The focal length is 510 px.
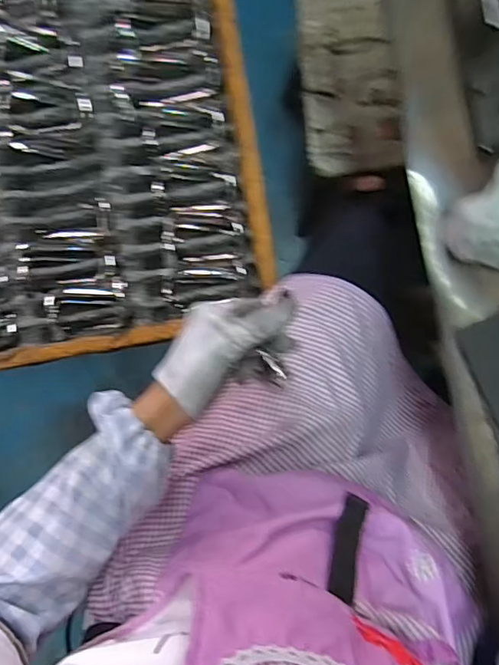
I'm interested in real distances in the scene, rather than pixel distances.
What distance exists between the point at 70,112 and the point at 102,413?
0.537 m

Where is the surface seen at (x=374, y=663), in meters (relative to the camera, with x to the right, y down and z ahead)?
(0.071, 0.188, 0.265)

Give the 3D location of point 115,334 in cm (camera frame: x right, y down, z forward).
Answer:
(-18.4, 0.7, 69.6)

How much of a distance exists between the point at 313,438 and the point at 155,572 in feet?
0.648

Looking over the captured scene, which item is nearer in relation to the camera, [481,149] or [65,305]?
[481,149]

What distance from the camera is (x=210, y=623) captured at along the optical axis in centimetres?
24.0

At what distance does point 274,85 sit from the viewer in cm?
125.5

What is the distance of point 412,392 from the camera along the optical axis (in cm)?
64.6

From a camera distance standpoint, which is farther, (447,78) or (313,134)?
(313,134)

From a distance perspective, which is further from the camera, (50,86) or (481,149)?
(50,86)

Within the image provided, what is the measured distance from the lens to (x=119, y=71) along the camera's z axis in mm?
682

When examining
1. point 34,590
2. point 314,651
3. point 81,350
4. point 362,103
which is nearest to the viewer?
point 314,651

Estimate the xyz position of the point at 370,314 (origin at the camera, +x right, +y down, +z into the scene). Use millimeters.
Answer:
(135, -16, 578)

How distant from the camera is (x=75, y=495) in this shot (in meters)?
0.357

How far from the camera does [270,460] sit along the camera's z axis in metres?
0.483

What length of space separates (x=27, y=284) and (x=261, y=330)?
477 millimetres

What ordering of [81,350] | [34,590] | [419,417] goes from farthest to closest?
[81,350] → [419,417] → [34,590]

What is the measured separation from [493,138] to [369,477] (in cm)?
31.6

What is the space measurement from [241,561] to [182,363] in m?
0.160

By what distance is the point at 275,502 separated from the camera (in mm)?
424

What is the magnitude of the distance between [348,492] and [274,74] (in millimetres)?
1093

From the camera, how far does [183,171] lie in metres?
0.678

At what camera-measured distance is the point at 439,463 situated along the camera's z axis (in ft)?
1.966
